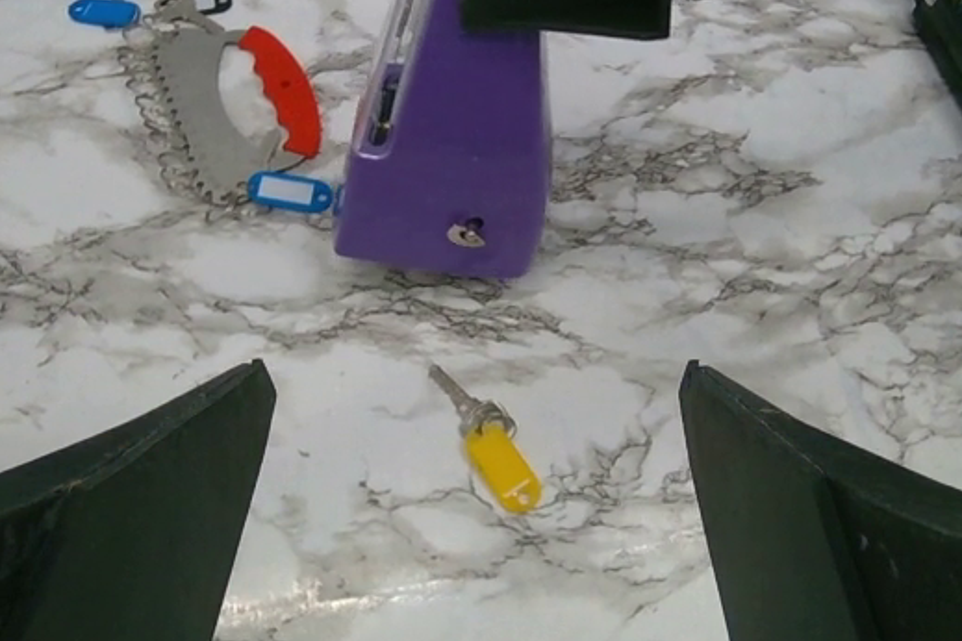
Someone faces the lens and wants the blue-tagged key at (271,188). Starting from the yellow-headed key at (486,425), which way should they reach, their right or left? -> right
If a robot misplaced the blue-tagged key at (271,188) onto the yellow-headed key at (486,425)'s location, which direction in the image fixes it, right or left? -> left
